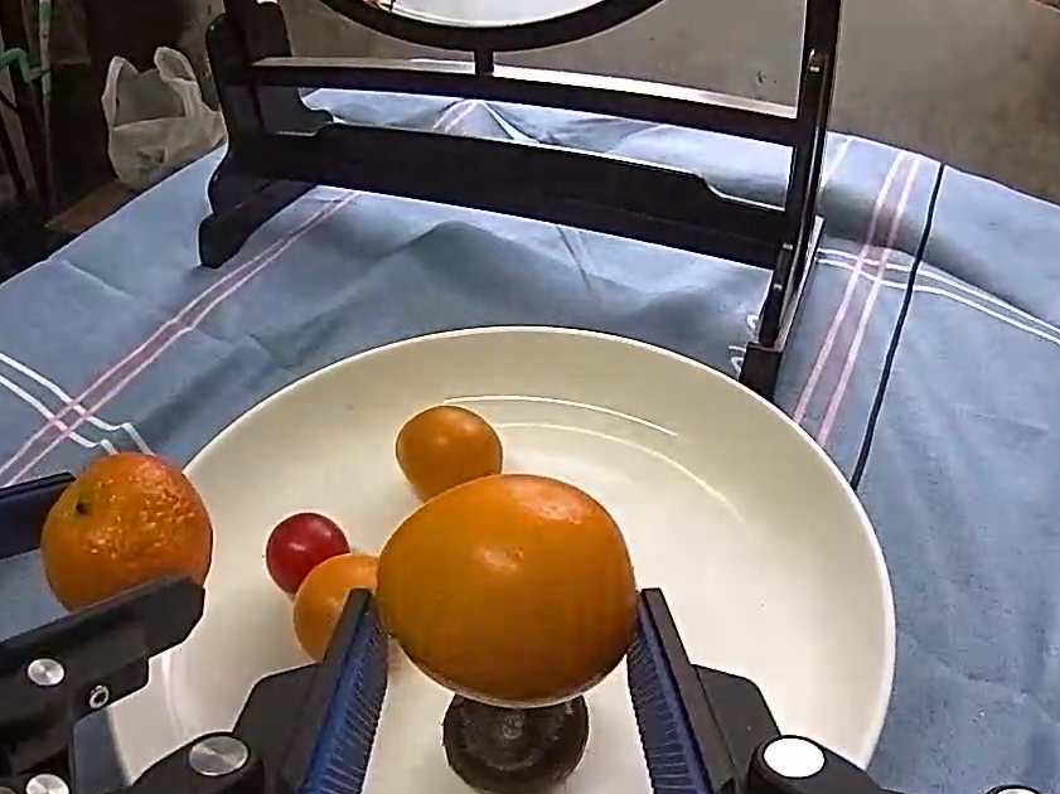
A time-of-flight sensor at the camera times light round trips. Which gives the shorter round trip: the smooth orange fruit at x=507, y=589 or the cherry tomato at x=304, y=537?
A: the cherry tomato
B: the smooth orange fruit
B

Is `depth(the cherry tomato at x=304, y=537) - depth(the smooth orange fruit at x=507, y=589)` negative or positive?
A: positive
B: negative
A

